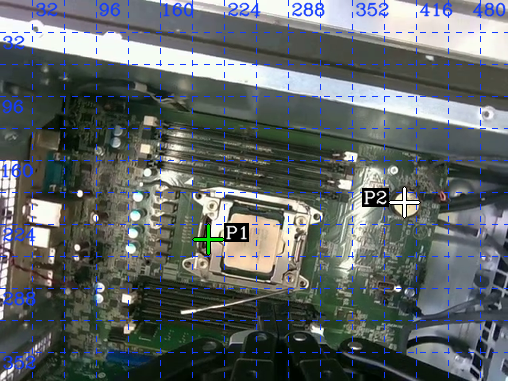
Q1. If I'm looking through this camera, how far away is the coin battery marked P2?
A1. 24.2 cm.

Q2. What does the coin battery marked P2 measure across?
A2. 2.5 cm.

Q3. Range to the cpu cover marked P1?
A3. 24.6 cm.

